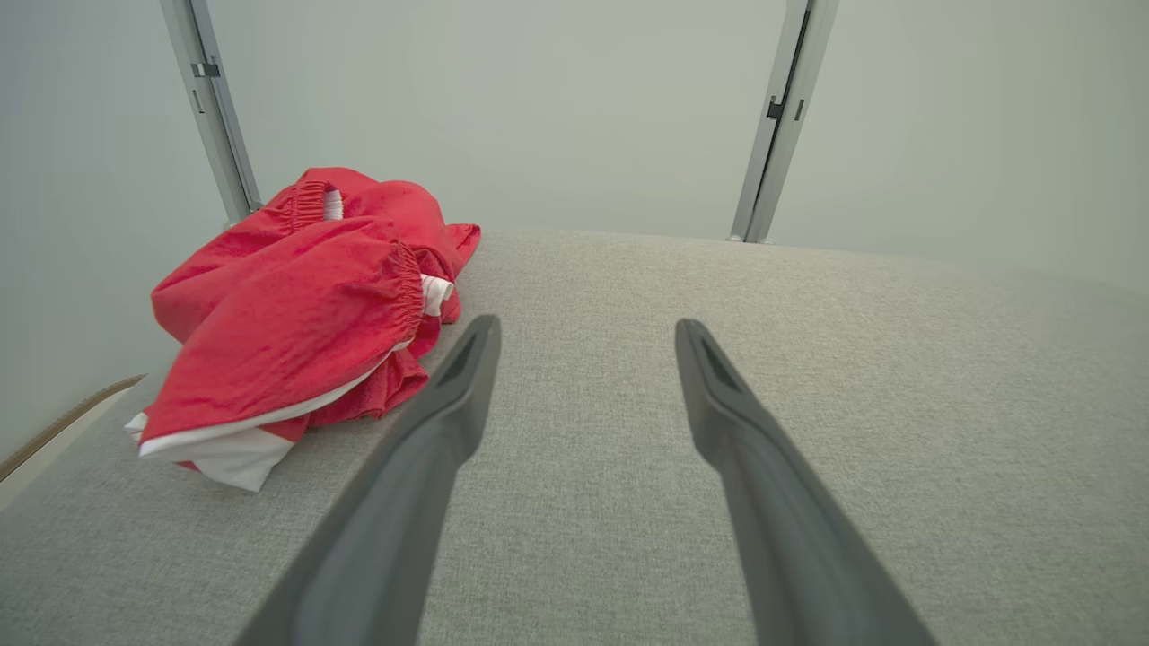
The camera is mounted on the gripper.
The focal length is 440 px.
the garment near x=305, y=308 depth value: 8 in.
